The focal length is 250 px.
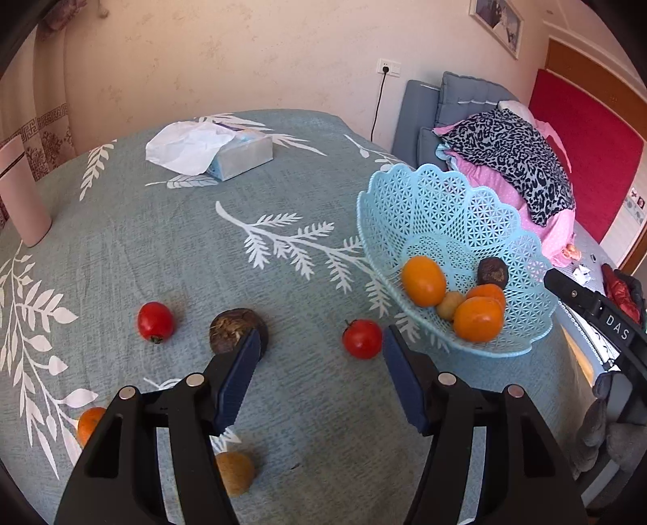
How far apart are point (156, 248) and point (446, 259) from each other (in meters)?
0.289

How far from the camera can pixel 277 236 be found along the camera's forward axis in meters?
0.232

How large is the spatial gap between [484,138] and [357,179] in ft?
4.282

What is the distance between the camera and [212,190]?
264 millimetres

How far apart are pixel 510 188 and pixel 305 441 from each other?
50.26 inches

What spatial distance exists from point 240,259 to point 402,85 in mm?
1505

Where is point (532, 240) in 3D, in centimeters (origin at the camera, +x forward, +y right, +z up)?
(19.9, 23.4, 2.9)

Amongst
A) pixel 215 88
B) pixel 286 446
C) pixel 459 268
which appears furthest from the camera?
pixel 215 88

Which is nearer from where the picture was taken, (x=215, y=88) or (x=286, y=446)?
(x=286, y=446)

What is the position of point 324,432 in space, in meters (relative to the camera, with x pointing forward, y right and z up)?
(0.128, 0.002, -0.101)

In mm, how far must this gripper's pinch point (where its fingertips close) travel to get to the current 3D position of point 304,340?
44

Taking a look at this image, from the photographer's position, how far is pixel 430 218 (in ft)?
0.854

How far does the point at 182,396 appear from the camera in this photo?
0.204ft

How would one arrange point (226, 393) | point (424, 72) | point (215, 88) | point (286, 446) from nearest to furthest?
point (226, 393) → point (286, 446) → point (215, 88) → point (424, 72)

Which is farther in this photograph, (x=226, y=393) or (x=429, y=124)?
(x=429, y=124)

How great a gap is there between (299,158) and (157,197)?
206 mm

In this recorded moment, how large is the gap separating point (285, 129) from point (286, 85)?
2.333ft

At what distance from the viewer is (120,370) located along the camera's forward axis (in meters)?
0.125

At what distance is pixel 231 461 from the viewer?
9.6 cm

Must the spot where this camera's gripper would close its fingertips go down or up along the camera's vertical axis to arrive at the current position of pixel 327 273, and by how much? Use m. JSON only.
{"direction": "up", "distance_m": 0.029}

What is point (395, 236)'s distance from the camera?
24.1cm

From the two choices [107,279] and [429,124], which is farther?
[429,124]

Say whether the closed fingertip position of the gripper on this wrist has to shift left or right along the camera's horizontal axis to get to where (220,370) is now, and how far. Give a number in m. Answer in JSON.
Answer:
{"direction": "left", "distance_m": 0.036}

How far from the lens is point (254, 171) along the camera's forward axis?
0.301 meters

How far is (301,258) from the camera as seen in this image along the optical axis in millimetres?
218

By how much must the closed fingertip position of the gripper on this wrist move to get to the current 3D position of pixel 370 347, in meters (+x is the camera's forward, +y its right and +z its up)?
(0.025, 0.033, -0.018)

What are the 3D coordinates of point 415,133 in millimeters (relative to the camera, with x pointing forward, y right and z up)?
(1246, 562, 794)
